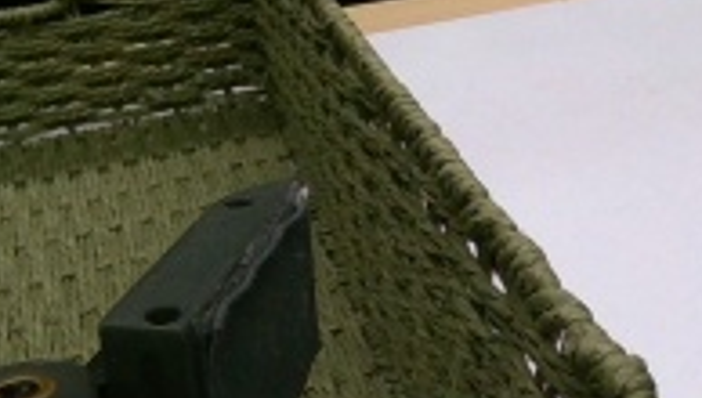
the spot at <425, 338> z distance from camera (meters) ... 0.21
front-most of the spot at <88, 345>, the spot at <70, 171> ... spot at <88, 345>
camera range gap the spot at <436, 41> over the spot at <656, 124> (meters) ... 0.10
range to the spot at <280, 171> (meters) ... 0.38
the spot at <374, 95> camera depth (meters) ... 0.20
